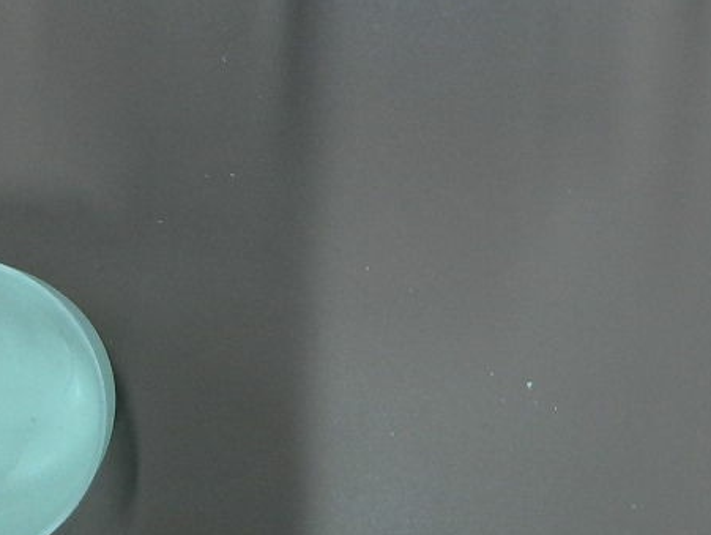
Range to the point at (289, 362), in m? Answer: approximately 0.370 metres
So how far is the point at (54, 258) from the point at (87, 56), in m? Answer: approximately 0.102 metres
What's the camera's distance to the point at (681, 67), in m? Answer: approximately 0.354 metres
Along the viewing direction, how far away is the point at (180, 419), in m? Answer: approximately 0.375 metres
